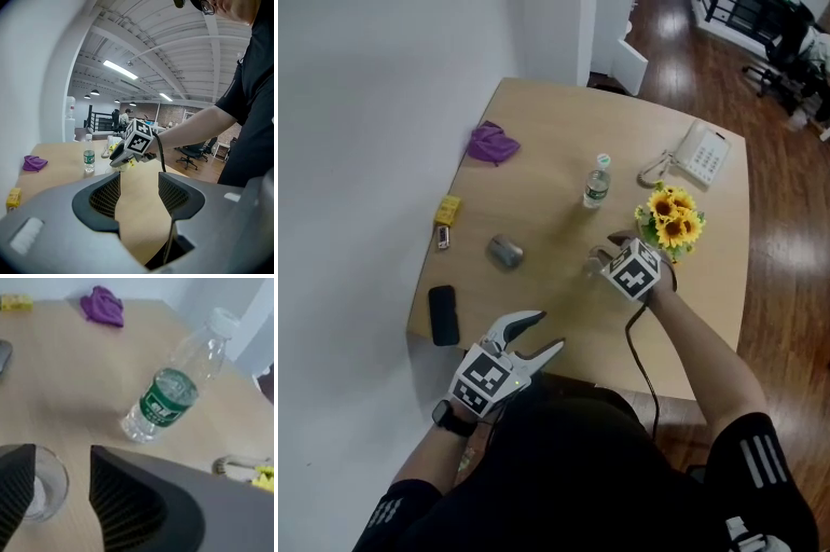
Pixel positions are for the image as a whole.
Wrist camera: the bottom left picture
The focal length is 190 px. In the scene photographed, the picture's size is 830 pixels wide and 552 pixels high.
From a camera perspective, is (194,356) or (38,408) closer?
(194,356)

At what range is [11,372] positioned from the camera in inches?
11.57

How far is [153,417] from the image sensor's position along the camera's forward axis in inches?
11.06

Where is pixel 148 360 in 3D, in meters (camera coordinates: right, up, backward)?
(0.032, 0.133, -0.480)

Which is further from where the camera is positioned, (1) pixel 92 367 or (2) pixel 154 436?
(1) pixel 92 367

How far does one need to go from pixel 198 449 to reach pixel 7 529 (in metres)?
0.355

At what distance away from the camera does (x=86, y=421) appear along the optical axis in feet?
1.049

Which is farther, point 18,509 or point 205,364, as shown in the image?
point 205,364

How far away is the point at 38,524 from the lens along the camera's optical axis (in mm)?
218

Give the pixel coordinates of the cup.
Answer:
(45, 488)

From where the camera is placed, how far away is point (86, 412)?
32.7 centimetres

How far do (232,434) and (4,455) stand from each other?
0.469m

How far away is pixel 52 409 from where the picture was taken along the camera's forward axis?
30.1 centimetres

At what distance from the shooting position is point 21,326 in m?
0.360

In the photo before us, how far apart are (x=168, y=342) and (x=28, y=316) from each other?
1.359 feet

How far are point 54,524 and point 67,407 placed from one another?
179 mm

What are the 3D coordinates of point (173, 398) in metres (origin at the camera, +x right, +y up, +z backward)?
(0.046, 0.019, -0.249)

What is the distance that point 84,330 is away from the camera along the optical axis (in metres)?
0.446
